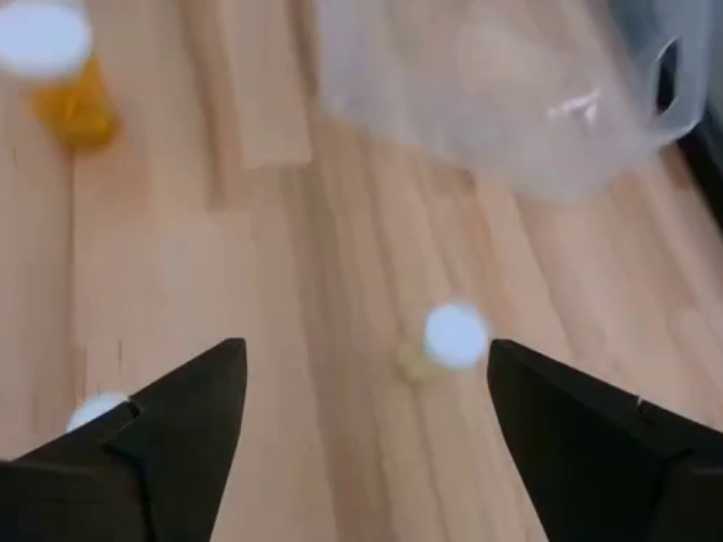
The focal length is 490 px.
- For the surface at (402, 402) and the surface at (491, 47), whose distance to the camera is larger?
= surface at (491, 47)
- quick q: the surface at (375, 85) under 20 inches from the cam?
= yes
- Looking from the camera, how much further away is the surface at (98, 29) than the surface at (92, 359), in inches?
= 2.7
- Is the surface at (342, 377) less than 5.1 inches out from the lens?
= no
